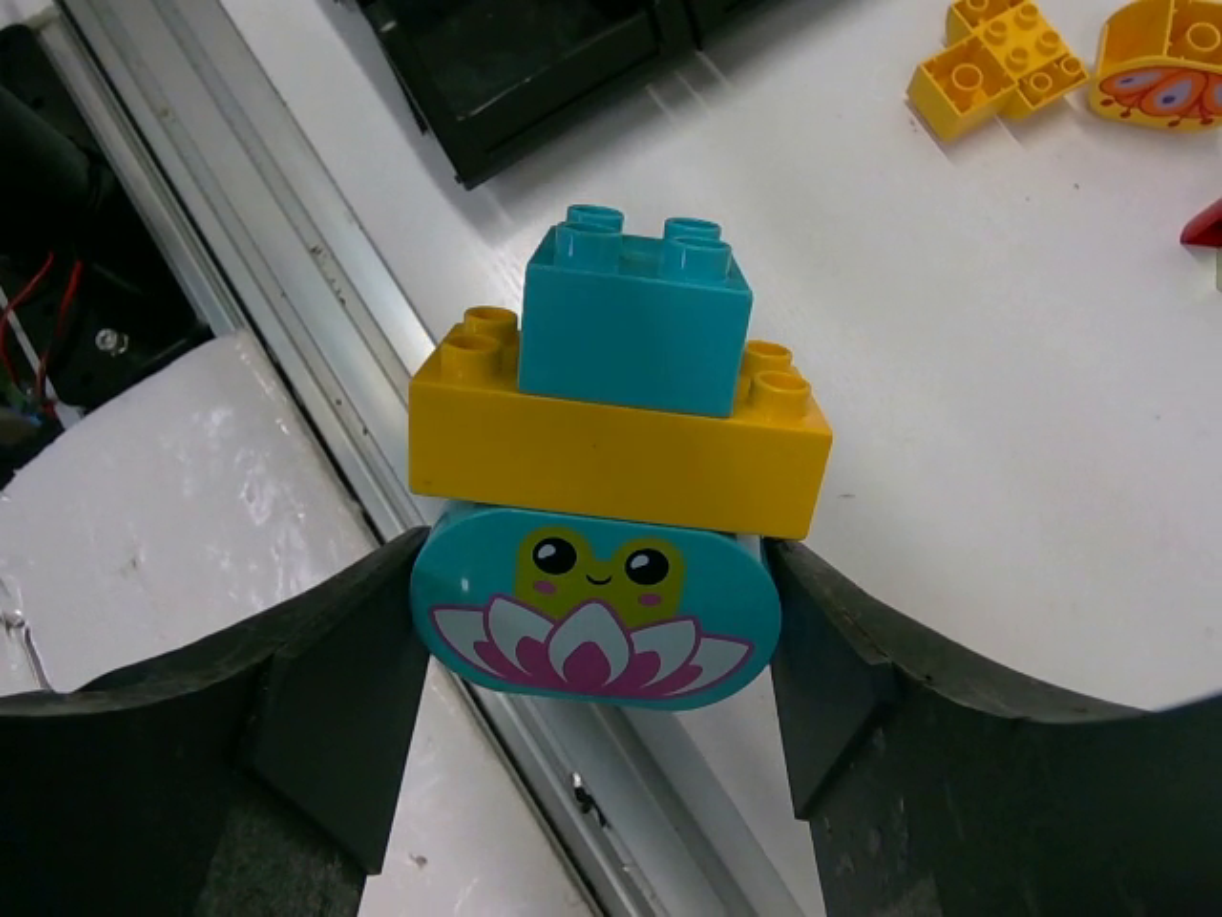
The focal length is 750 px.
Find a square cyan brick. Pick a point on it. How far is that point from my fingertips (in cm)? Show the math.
Where the fingertips would meet: at (598, 549), depth ~ 14.9 cm
Square cyan brick: at (636, 316), depth ~ 10.6 cm
Ahead = object depth - fingertip depth = 10.6 - 14.9 = -4.3 cm
Right of the fingertips ~ 0.7 cm
Down from the fingertips ~ -3.8 cm
Straight-line distance = sqrt(ahead**2 + right**2 + down**2) = sqrt((-4.3)**2 + 0.7**2 + (-3.8)**2) = 5.8 cm
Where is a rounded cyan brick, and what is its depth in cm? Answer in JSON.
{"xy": [598, 631], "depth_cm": 12.6}
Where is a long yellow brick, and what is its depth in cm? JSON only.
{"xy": [621, 455], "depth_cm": 11.3}
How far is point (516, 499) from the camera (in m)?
0.116
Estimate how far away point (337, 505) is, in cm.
31.6
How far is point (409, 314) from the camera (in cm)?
34.3
